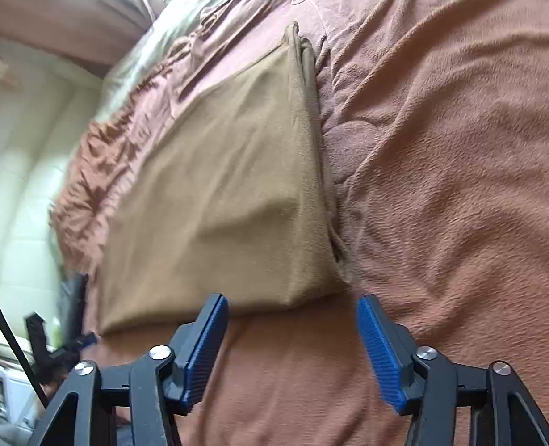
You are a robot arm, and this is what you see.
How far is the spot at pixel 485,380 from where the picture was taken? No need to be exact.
6 centimeters
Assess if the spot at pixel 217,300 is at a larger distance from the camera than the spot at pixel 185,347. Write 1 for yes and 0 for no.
1
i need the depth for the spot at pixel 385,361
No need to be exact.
8 centimeters
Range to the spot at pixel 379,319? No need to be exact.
9 centimeters
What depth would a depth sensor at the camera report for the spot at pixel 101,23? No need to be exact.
110 centimeters
